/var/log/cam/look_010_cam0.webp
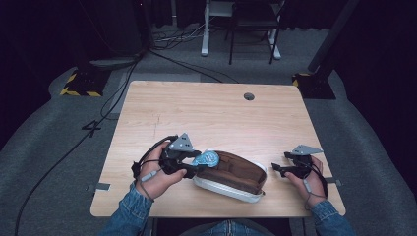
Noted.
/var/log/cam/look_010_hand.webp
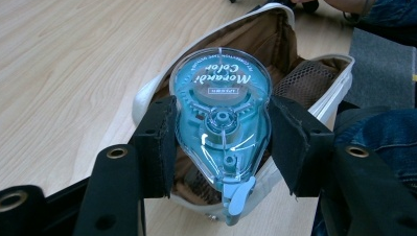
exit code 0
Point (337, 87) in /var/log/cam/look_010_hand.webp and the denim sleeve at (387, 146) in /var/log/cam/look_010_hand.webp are 12 cm apart.
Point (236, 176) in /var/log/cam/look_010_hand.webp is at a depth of 9 cm.
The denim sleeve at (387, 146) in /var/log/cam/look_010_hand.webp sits 25 cm from the camera.
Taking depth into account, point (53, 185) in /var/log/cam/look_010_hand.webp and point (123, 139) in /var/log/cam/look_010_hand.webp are 8 cm apart.
